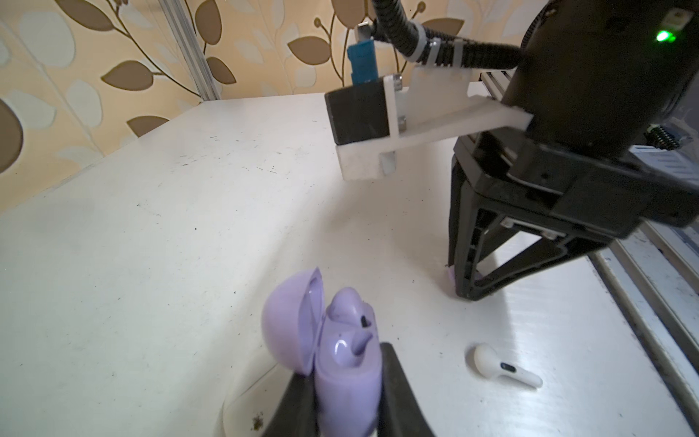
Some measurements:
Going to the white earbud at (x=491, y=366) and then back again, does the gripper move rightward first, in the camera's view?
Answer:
Yes
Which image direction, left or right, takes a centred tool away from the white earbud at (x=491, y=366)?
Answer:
Left
